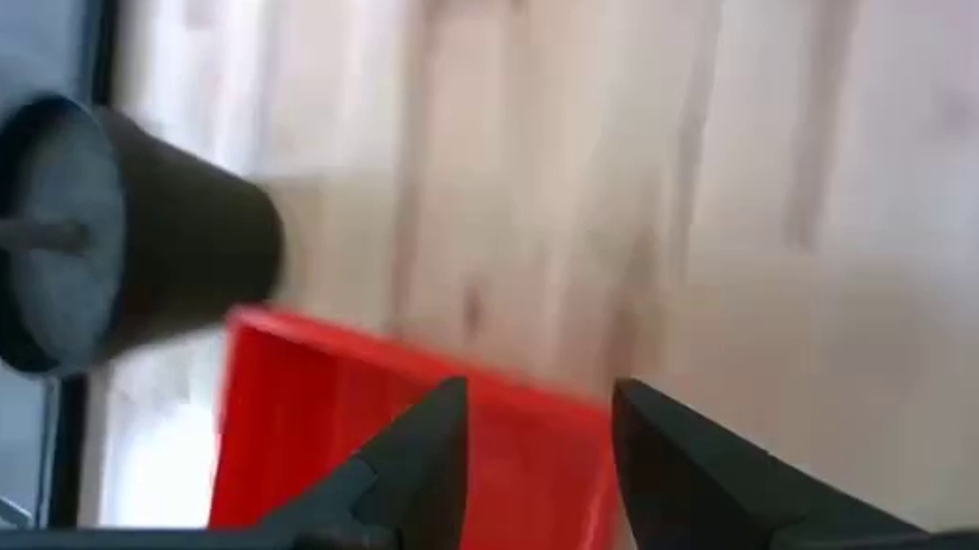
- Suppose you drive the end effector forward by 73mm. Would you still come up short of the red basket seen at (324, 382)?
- yes
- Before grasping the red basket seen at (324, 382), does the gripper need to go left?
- yes
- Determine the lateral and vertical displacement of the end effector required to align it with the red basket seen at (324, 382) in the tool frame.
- 83mm left, 73mm down
